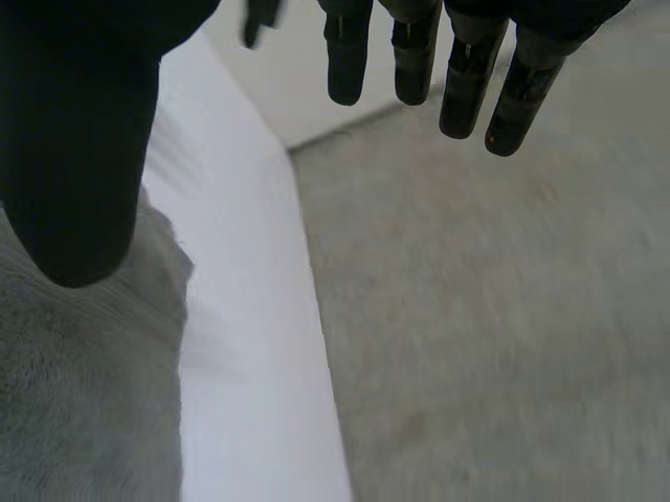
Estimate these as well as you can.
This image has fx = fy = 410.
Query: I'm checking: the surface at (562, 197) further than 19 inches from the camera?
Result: yes
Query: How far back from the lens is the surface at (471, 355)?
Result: Close to 58.3 centimeters.
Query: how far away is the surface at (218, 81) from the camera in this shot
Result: Roughly 65.1 centimeters.
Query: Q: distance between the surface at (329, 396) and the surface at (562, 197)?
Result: Somewhere around 47.3 centimeters.
